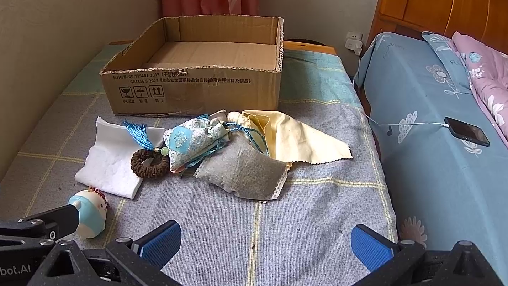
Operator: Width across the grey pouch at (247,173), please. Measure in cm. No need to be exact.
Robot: ~5 cm
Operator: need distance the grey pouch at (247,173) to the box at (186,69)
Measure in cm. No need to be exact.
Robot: ~15 cm
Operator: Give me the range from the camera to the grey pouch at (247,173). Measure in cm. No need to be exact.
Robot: ~28 cm
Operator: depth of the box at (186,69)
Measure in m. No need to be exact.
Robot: ~0.30 m
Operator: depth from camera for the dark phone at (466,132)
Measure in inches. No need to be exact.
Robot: ~23 in
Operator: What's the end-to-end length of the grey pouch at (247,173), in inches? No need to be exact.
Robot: ~3 in
